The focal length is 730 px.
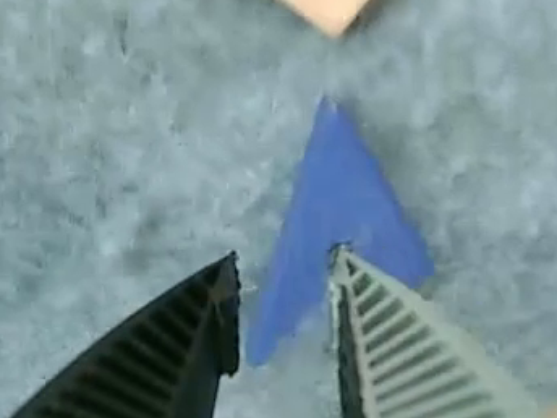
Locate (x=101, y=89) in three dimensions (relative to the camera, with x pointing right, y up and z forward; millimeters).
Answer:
(-35, 24, 144)

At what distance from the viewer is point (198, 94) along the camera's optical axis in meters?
0.144

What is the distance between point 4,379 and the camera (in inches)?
6.95

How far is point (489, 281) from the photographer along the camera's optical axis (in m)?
0.162

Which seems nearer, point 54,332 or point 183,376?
point 183,376

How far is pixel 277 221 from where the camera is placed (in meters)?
0.156

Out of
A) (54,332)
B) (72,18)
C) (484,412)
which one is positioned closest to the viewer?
(484,412)

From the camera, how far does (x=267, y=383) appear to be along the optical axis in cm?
17.8

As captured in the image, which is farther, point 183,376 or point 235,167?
point 235,167

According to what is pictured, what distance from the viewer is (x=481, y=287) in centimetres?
16.3

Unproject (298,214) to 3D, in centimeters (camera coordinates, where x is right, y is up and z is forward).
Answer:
(0.4, -0.1, 15.4)

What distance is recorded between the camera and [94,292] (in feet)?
0.545

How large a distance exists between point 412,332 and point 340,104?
0.180 ft

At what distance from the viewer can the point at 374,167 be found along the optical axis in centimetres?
14.9

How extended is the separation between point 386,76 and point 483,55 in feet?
0.061

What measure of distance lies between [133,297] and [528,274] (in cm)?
8.8

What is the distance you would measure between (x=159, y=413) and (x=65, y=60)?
3.02 inches
